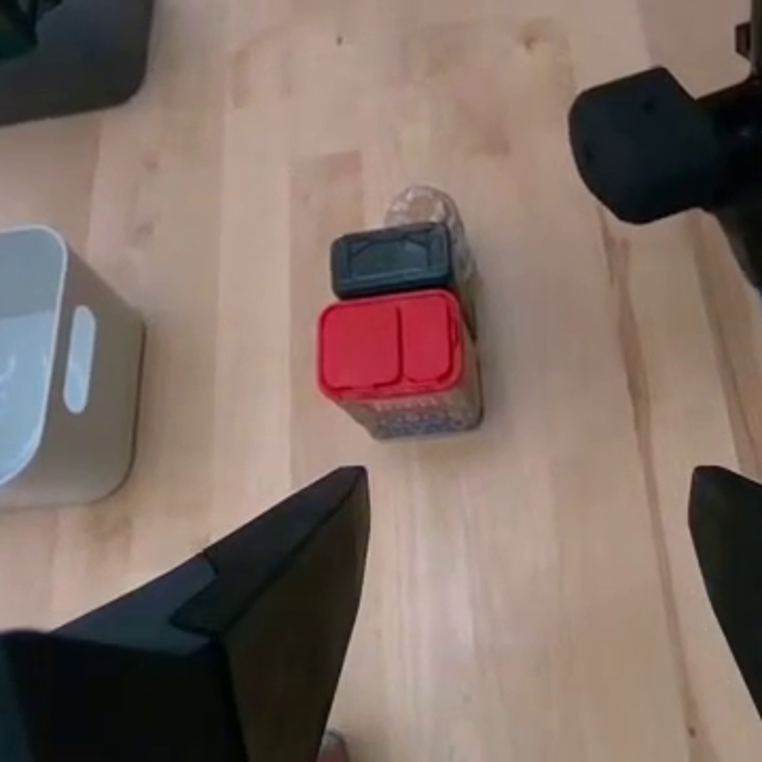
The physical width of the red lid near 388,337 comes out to 4.6 cm.
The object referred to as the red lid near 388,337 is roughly 6.4 cm long.
